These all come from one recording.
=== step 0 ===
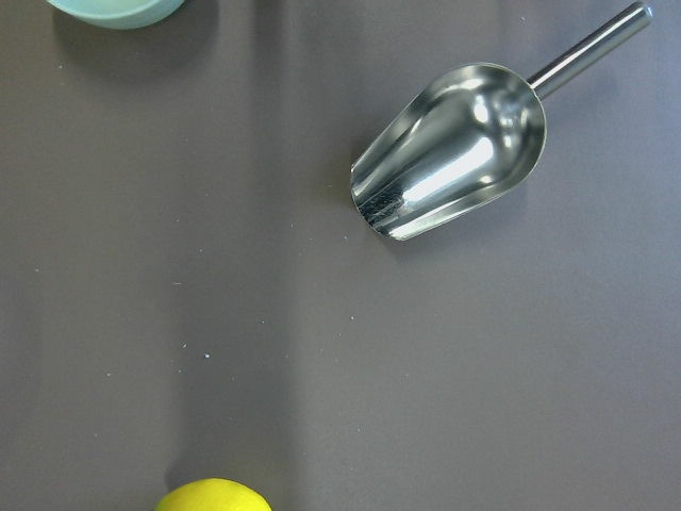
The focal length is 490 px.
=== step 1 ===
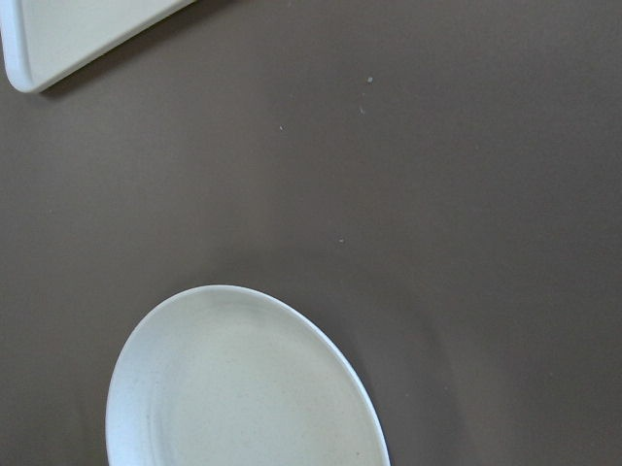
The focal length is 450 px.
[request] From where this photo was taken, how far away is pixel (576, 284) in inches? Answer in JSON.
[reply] {"result_in": 9.1}
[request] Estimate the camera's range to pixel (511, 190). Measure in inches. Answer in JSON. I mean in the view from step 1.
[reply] {"result_in": 9.6}
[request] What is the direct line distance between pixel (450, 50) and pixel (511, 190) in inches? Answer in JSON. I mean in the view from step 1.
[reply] {"result_in": 3.5}
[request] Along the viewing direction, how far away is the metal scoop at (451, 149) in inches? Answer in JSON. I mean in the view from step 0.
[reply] {"result_in": 14.1}
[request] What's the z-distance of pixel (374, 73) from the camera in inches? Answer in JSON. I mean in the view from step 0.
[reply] {"result_in": 15.4}
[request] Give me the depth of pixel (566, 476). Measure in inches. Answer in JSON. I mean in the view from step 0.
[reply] {"result_in": 14.8}
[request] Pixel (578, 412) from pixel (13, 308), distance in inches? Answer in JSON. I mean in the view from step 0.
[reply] {"result_in": 17.7}
